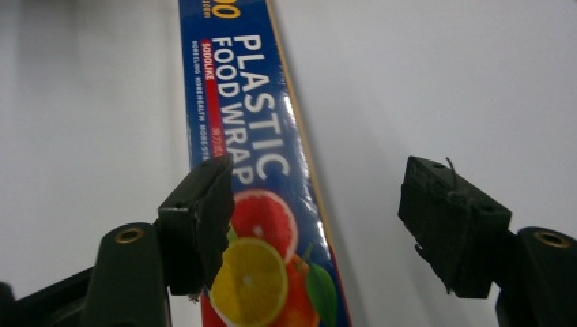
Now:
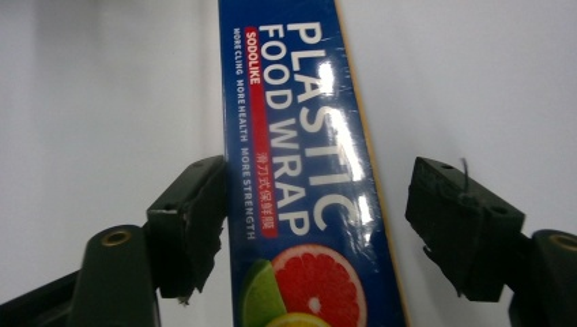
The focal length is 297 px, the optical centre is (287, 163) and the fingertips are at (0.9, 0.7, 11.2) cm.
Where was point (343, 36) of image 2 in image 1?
[278, 44]
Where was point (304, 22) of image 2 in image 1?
[247, 35]
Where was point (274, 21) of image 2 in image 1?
[223, 34]
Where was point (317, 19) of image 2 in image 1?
[257, 33]
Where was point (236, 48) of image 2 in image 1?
[194, 54]
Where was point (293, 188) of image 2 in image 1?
[240, 151]
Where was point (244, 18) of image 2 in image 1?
[200, 32]
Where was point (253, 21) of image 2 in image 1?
[207, 34]
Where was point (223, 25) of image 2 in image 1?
[184, 38]
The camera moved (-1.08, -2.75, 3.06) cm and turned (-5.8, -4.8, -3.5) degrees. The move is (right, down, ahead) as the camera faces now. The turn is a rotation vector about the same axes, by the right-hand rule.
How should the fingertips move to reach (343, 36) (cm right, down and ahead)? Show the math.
Same point in image 1: (278, 44)
Lens distortion: small
With the camera's turn undone = (278, 44) rotated by (5.8, 4.8, 3.5) degrees = (312, 8)
Disparity in x = 312 - 343 = -31 px
Pixels from centre = 312 - 287 = 25 px
Depth = (focal length * move right - pixels from centre * move ahead) / disparity = (297 * (-1.08) - 25 * 3.06) / (-31) = (-320.76 - 76.5) / (-31) = -397.26 / (-31) = 12.8 cm
Right of the camera = (x - centre x) * depth / focal length = (343 - 287) * 12.8 / 297 = 2.4 cm
Down from the camera = (y - centre y) * depth / focal length = (36 - 163) * 12.8 / 297 = -5.5 cm
From the fingertips = (right, down, depth) - fingertips = (2.4, -5.5, 12.8) - (0.9, 0.7, 11.2) = (1.5, -6.2, 1.6) cm
Is that point where the fingertips would close? no
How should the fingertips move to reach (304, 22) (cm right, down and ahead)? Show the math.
Same point in image 1: (247, 35)
Lens distortion: small
With the camera's turn undone = (247, 35) rotated by (5.8, 4.8, 3.5) degrees = (280, -3)
Disparity in y = -3 - 22 = -25 px
Pixels from centre = -3 - 163 = -166 px
Depth = (focal length * move down - pixels from centre * move ahead) / disparity = (297 * (-2.75) - (-166) * 3.06) / (-25) = (-816.75 - (-507.96)) / (-25) = -308.79 / (-25) = 12.4 cm
Right of the camera = (x - centre x) * depth / focal length = (304 - 287) * 12.4 / 297 = 0.7 cm
Down from the camera = (y - centre y) * depth / focal length = (22 - 163) * 12.4 / 297 = -5.9 cm
From the fingertips = (right, down, depth) - fingertips = (0.7, -5.9, 12.4) - (0.9, 0.7, 11.2) = (-0.2, -6.6, 1.2) cm
Is that point where the fingertips would close? no
